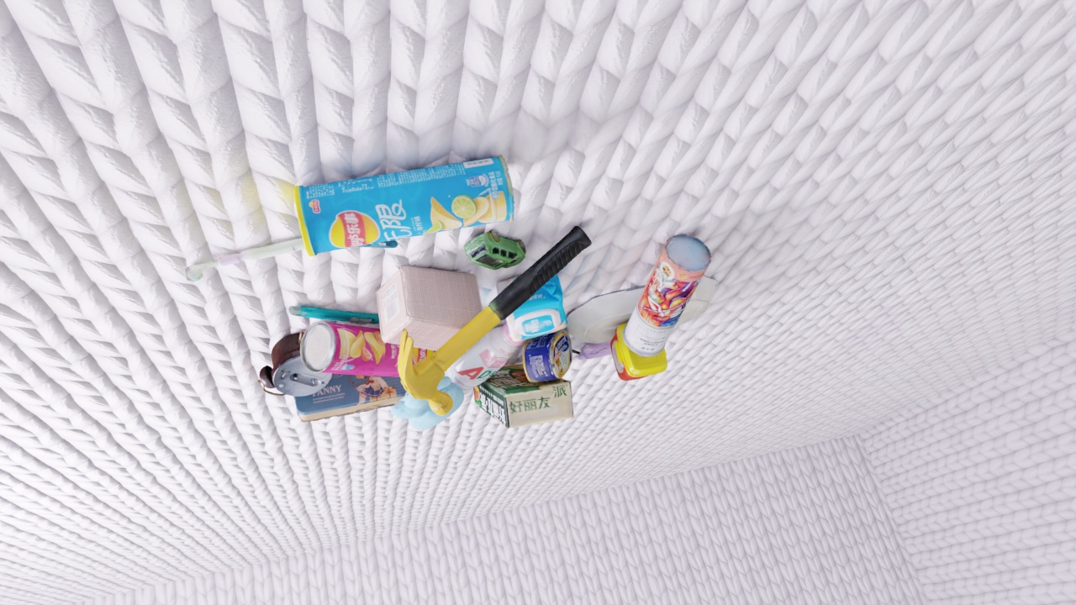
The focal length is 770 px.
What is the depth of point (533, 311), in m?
1.087
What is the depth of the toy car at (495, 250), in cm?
96.8
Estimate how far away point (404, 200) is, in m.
0.747
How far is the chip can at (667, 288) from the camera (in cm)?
114.9
